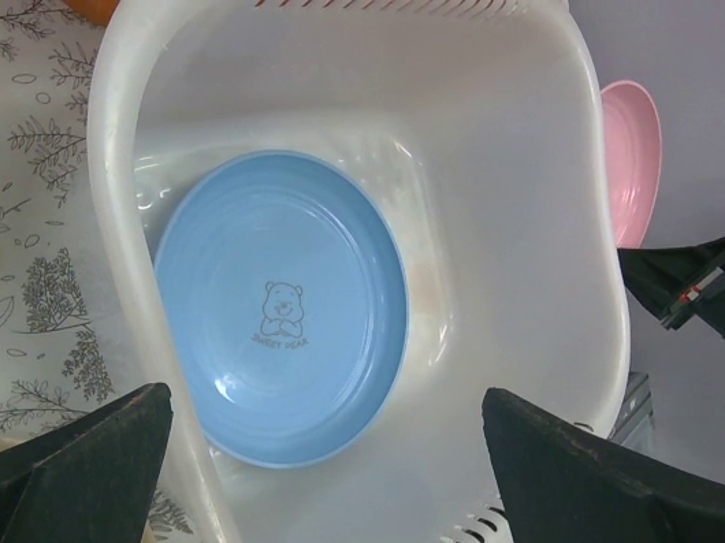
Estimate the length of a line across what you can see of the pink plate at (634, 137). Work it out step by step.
Actual size ~ 16.4 cm
Edges: (629, 80), (641, 244)
Apparent size = sqrt((641 - 629)**2 + (244 - 80)**2) = 164 px
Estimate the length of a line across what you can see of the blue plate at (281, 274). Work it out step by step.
Actual size ~ 19.9 cm
Edges: (247, 156), (330, 454)
Apparent size = sqrt((330 - 247)**2 + (454 - 156)**2) = 309 px
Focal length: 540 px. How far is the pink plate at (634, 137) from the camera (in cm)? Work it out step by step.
Distance = focal length * actual size / apparent size = 540 * 16.4 / 164 = 54.0 cm
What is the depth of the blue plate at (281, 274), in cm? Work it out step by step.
Distance = focal length * actual size / apparent size = 540 * 19.9 / 309 = 34.8 cm
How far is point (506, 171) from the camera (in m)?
0.401
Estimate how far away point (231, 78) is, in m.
0.281
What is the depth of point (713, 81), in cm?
59.6
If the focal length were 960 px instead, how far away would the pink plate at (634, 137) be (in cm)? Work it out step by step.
Distance = focal length * actual size / apparent size = 960 * 16.4 / 164 = 96.0 cm
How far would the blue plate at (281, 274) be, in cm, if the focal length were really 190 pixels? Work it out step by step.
Distance = focal length * actual size / apparent size = 190 * 19.9 / 309 = 12.2 cm
